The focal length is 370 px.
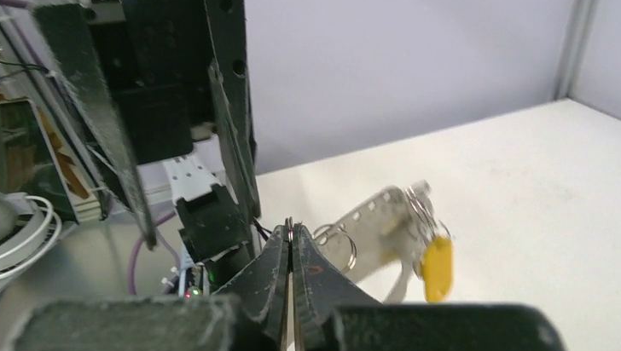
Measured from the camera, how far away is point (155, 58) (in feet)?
0.627

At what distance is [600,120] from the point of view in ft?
2.387

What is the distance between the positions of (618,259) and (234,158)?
50.5 cm

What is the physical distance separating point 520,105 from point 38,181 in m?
1.027

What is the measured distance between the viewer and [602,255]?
18.33 inches

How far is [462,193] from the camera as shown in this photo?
0.604m

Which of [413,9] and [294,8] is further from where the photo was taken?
[413,9]

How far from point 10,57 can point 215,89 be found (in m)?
0.575

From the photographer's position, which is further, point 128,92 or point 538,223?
point 538,223

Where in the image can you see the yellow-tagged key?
(436, 267)

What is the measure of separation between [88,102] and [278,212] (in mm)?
479

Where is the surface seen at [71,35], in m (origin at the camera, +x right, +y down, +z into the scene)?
(-0.107, -0.063, 0.161)

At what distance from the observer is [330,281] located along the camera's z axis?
3.42 inches

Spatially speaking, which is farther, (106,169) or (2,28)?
(2,28)

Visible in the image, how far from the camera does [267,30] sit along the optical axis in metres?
0.659

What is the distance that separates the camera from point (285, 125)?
760mm

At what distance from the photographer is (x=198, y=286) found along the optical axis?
526 millimetres

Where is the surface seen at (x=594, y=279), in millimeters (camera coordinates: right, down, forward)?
(332, 122, 438)
